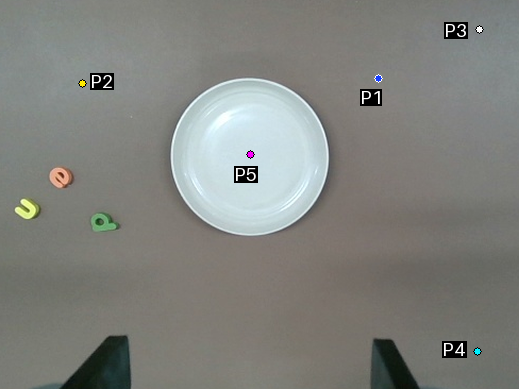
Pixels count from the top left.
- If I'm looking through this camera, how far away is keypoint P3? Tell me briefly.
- 50.3 centimeters.
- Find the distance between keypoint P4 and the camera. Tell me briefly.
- It's 57.9 centimeters away.
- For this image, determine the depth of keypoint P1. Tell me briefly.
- Roughly 51.9 centimeters from the viewpoint.
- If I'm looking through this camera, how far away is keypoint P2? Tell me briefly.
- Close to 53.6 centimeters.
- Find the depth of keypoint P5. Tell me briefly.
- 53.9 centimeters from the camera.
